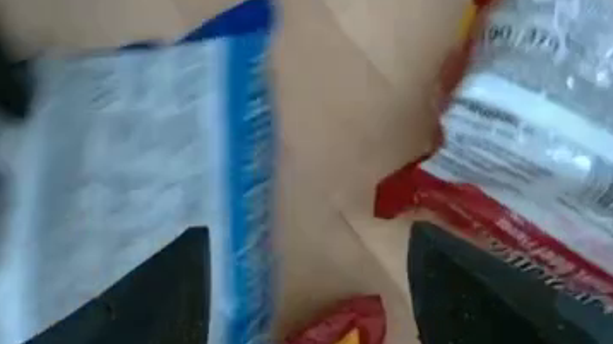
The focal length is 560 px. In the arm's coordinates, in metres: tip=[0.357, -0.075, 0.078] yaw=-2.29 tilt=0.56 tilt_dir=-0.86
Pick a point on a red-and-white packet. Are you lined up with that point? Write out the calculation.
Red-and-white packet: pixel (600, 146)
Spot straight below the gripper: (264, 264)
Gap right in the picture ≈ 0.098 m
Gap up in the picture ≈ 0.035 m
Picture right, in the arm's axes = (cos(yaw), sin(yaw)) = (cos(-2.29), sin(-2.29)) = (-0.659, -0.752)
Picture up, in the arm's axes = (-sin(yaw), cos(yaw)) = (0.752, -0.659)
Move = gap right × picture right + gap up × picture up = 0.098 × (-0.659, -0.752) + 0.035 × (0.752, -0.659) = (-0.038, -0.097) m
Target = tip + move = (0.357, -0.075) + (-0.038, -0.097) = (0.319, -0.172) m
Distance to move = √((-0.038)² + (-0.097)²) = 0.104 m
Lined up (within 0.02 m)? 0.104 ≥ 0.02, so no
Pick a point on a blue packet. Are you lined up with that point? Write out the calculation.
Blue packet: pixel (112, 197)
Spot straight below the gripper: (264, 264)
Gap right in the picture ≈ -0.052 m
Gap up in the picture ≈ 0.022 m
Picture right, in the arm's axes = (cos(yaw), sin(yaw)) = (cos(-2.29), sin(-2.29)) = (-0.659, -0.752)
Picture up, in the arm's axes = (-sin(yaw), cos(yaw)) = (0.752, -0.659)
Move = gap right × picture right + gap up × picture up = -0.052 × (-0.659, -0.752) + 0.022 × (0.752, -0.659) = (0.051, 0.025) m
Target = tip + move = (0.357, -0.075) + (0.051, 0.025) = (0.408, -0.050) m
Distance to move = √(0.051² + 0.025²) = 0.057 m
Lined up (within 0.02 m)? 0.057 ≥ 0.02, so no
